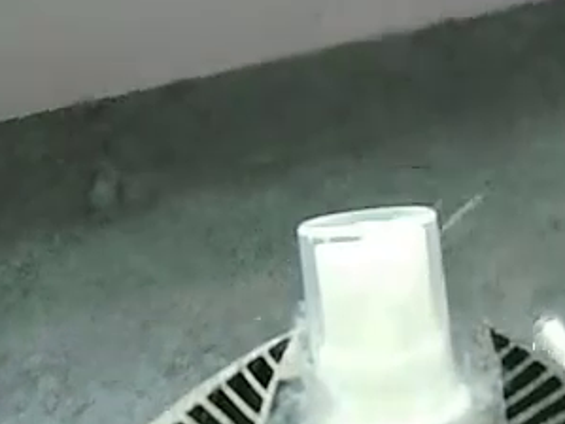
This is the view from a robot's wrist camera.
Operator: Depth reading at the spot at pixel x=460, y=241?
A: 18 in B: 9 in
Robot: A
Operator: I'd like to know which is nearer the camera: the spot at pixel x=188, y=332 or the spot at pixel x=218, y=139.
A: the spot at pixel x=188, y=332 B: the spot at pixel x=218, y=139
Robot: A
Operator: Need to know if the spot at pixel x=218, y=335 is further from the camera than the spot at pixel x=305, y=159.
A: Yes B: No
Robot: B
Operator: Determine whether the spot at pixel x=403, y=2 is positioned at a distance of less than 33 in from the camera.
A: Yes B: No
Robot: A
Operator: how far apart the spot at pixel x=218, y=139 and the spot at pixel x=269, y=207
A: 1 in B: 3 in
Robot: B
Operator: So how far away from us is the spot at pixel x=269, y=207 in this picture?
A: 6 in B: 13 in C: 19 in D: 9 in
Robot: C
